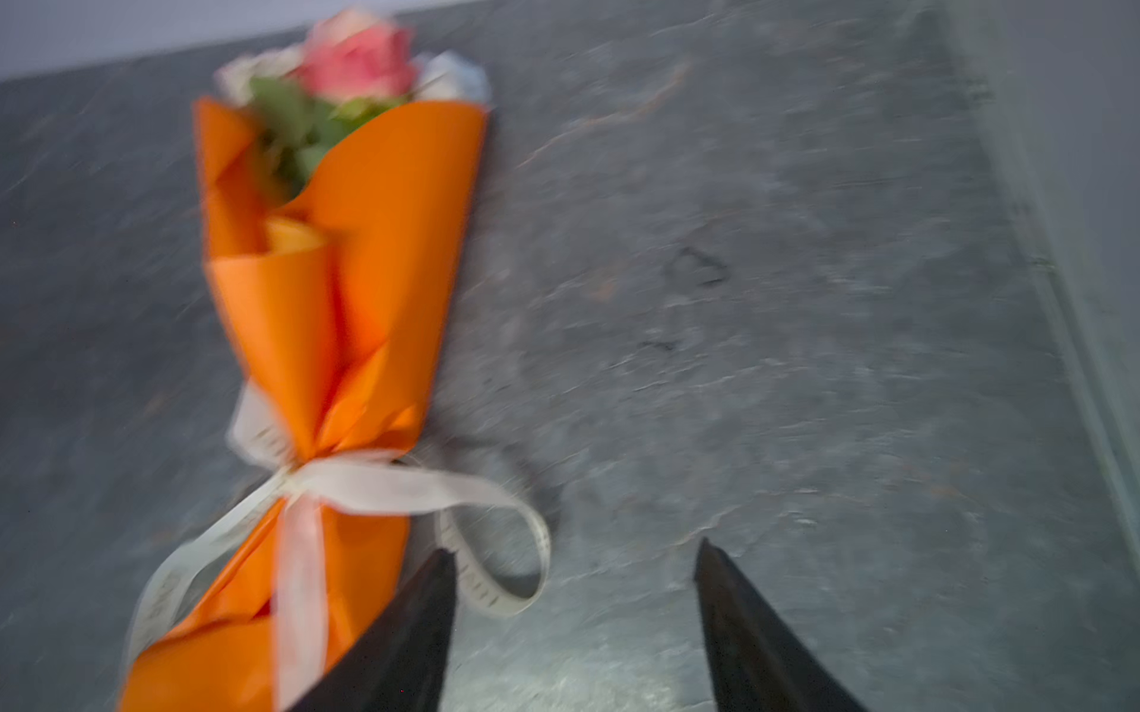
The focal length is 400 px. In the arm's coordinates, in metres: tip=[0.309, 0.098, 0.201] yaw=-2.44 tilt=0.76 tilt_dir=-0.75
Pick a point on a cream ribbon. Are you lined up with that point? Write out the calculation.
Cream ribbon: at (354, 483)
Where the gripper would land if it went straight down: (603, 504)
Offset right in the image ≈ -0.149 m
Offset up in the image ≈ 0.014 m
Image right, in the arm's axes = (cos(yaw), sin(yaw)) = (cos(-2.44), sin(-2.44)) = (-0.764, -0.645)
Image up, in the arm's axes = (-sin(yaw), cos(yaw)) = (0.645, -0.764)
Move = offset right · image right + offset up · image up = -0.149 · (-0.764, -0.645) + 0.014 · (0.645, -0.764) = (0.123, 0.085) m
New position = tip + move = (0.309, 0.098) + (0.123, 0.085) = (0.432, 0.183) m
Distance to move = √(0.123² + 0.085²) = 0.150 m
Lined up (within 0.02 m)? 0.150 ≥ 0.02, so no
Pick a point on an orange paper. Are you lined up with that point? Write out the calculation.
Orange paper: at (330, 270)
Where the gripper would land if it went straight down: (603, 504)
Offset right in the image ≈ -0.180 m
Offset up in the image ≈ 0.144 m
Image right, in the arm's axes = (cos(yaw), sin(yaw)) = (cos(-2.44), sin(-2.44)) = (-0.764, -0.645)
Image up, in the arm's axes = (-sin(yaw), cos(yaw)) = (0.645, -0.764)
Move = offset right · image right + offset up · image up = -0.180 · (-0.764, -0.645) + 0.144 · (0.645, -0.764) = (0.230, 0.006) m
New position = tip + move = (0.309, 0.098) + (0.230, 0.006) = (0.539, 0.104) m
Distance to move = √(0.230² + 0.006²) = 0.230 m
Lined up (within 0.02 m)? 0.230 ≥ 0.02, so no
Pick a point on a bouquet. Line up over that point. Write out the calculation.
Bouquet: at (342, 137)
Where the gripper would land if it went straight down: (603, 504)
Offset right in the image ≈ -0.184 m
Offset up in the image ≈ 0.243 m
Image right, in the arm's axes = (cos(yaw), sin(yaw)) = (cos(-2.44), sin(-2.44)) = (-0.764, -0.645)
Image up, in the arm's axes = (-sin(yaw), cos(yaw)) = (0.645, -0.764)
Move = offset right · image right + offset up · image up = -0.184 · (-0.764, -0.645) + 0.243 · (0.645, -0.764) = (0.297, -0.067) m
New position = tip + move = (0.309, 0.098) + (0.297, -0.067) = (0.606, 0.031) m
Distance to move = √(0.297² + (-0.067)²) = 0.304 m
Lined up before the move (within 0.02 m)? 0.304 ≥ 0.02, so no
